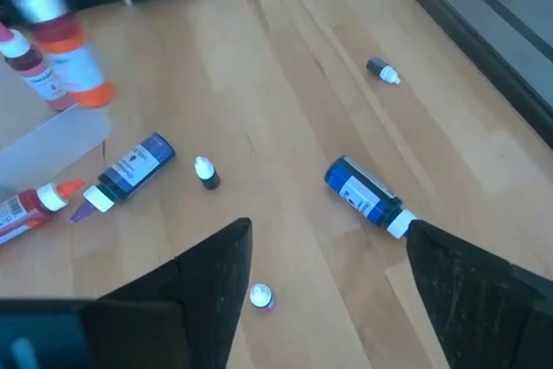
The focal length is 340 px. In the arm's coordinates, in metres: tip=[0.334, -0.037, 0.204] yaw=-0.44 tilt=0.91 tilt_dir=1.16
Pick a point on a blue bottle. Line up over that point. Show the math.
Blue bottle: pixel (355, 185)
Where the gripper would land: (319, 333)
Error right in the picture ≈ 0.038 m
Error up in the picture ≈ 0.127 m
Picture right, in the arm's axes = (cos(yaw), sin(yaw)) = (cos(-0.44), sin(-0.44)) = (0.905, -0.426)
Picture up, in the arm's axes = (-sin(yaw), cos(yaw)) = (0.426, 0.905)
Move = error right × picture right + error up × picture up = 0.038 × (0.905, -0.426) + 0.127 × (0.426, 0.905) = (0.088, 0.099) m
Goal = tip + move = (0.334, -0.037) + (0.088, 0.099) = (0.422, 0.062) m
Length of the move = √(0.088² + 0.099²) = 0.132 m
Lined up already (within 0.02 m)? 0.132 ≥ 0.02, so no
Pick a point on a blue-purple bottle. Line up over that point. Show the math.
Blue-purple bottle: pixel (124, 177)
Where the gripper would land: (319, 333)
Error right in the picture ≈ -0.194 m
Error up in the picture ≈ 0.142 m
Picture right, in the arm's axes = (cos(yaw), sin(yaw)) = (cos(-0.44), sin(-0.44)) = (0.905, -0.426)
Picture up, in the arm's axes = (-sin(yaw), cos(yaw)) = (0.426, 0.905)
Move = error right × picture right + error up × picture up = -0.194 × (0.905, -0.426) + 0.142 × (0.426, 0.905) = (-0.115, 0.211) m
Goal = tip + move = (0.334, -0.037) + (-0.115, 0.211) = (0.219, 0.174) m
Length of the move = √((-0.115)² + 0.211²) = 0.240 m
Lined up already (within 0.02 m)? 0.240 ≥ 0.02, so no
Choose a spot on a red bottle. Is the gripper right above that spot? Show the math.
Red bottle: pixel (28, 209)
Where the gripper would land: (319, 333)
Error right in the picture ≈ -0.281 m
Error up in the picture ≈ 0.106 m
Picture right, in the arm's axes = (cos(yaw), sin(yaw)) = (cos(-0.44), sin(-0.44)) = (0.905, -0.426)
Picture up, in the arm's axes = (-sin(yaw), cos(yaw)) = (0.426, 0.905)
Move = error right × picture right + error up × picture up = -0.281 × (0.905, -0.426) + 0.106 × (0.426, 0.905) = (-0.209, 0.216) m
Goal = tip + move = (0.334, -0.037) + (-0.209, 0.216) = (0.125, 0.179) m
Length of the move = √((-0.209)² + 0.216²) = 0.301 m
Lined up (within 0.02 m)? 0.301 ≥ 0.02, so no
